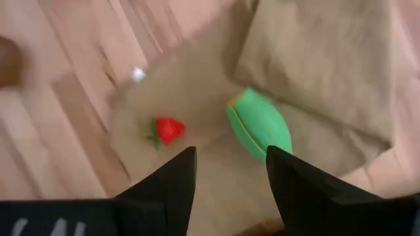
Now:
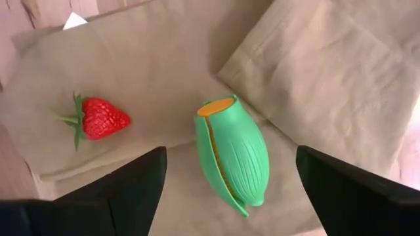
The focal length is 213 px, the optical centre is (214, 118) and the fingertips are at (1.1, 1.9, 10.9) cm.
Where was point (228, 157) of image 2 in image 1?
[257, 130]
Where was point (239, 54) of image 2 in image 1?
[243, 60]
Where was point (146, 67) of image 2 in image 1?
[185, 88]
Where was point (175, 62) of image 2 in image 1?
[202, 79]
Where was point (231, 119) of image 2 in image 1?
[248, 101]
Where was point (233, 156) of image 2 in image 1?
[260, 129]
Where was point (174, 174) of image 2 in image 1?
[223, 155]
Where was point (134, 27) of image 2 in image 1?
[172, 66]
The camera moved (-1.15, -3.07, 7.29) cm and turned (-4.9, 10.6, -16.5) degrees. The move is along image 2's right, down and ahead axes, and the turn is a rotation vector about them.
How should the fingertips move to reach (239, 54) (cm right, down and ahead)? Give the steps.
Match in image 1: (243, 60)
Lens distortion: small
Without the rotation = (243, 60) rotated by (4.9, -10.6, 16.5) degrees = (222, 46)
Disparity in x = 222 - 239 = -17 px
Pixels from centre = 222 - 214 = 8 px
Depth = (focal length × move right - pixels from centre × move ahead) / disparity = (213 × (-1.15) - 8 × 7.29) / (-17) = (-244.95 - 58.32) / (-17) = -303.27 / (-17) = 17.8 cm
Right of the camera = (x - centre x) × depth / focal length = (239 - 214) × 17.8 / 213 = 2.1 cm
Down from the camera = (y - centre y) × depth / focal length = (54 - 118) × 17.8 / 213 = -5.3 cm
From the fingertips = (right, down, depth) - fingertips = (2.1, -5.3, 17.8) - (1.1, 1.9, 10.9) = (1.0, -7.2, 6.9) cm
If I closed now, would that point be between the fingertips? no
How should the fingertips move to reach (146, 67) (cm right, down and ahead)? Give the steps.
Match in image 1: (185, 88)
Lens distortion: small, but the point shifts too little to triangulate reliably
Depth by eye ≈ 16.4 cm
Right of the camera = (x - centre x) × depth / focal length = (146 - 214) × 16.4 / 213 = -5.2 cm
Down from the camera = (y - centre y) × depth / focal length = (67 - 118) × 16.4 / 213 = -3.9 cm
From the fingertips = (right, down, depth) - fingertips = (-5.2, -3.9, 16.4) - (1.1, 1.9, 10.9) = (-6.3, -5.8, 5.5) cm
If I closed now, would that point be between the fingertips? no
